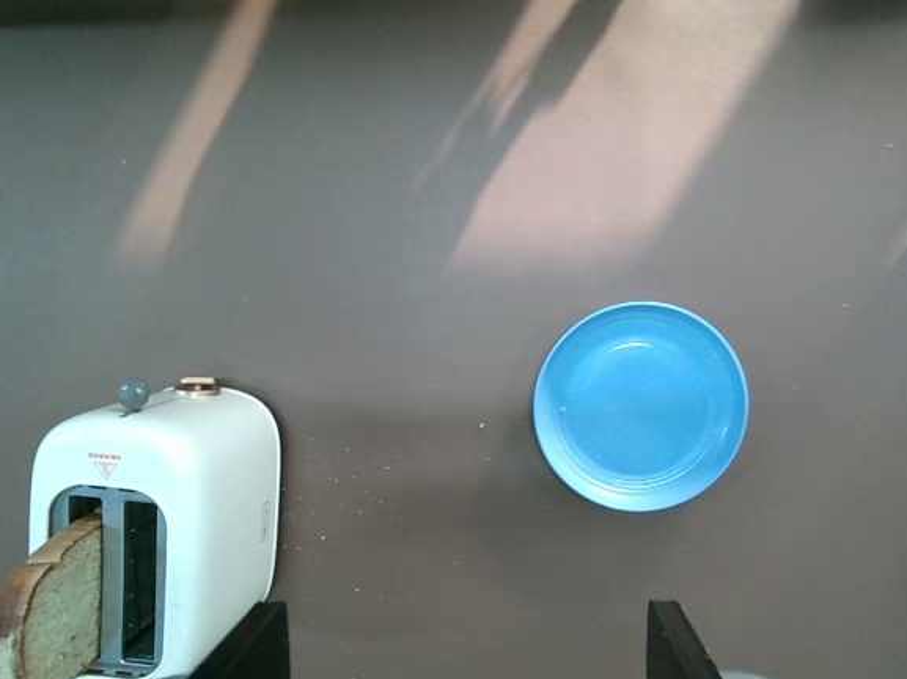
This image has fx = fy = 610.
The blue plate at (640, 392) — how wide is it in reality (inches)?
7.8

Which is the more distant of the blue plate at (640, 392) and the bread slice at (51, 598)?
blue plate

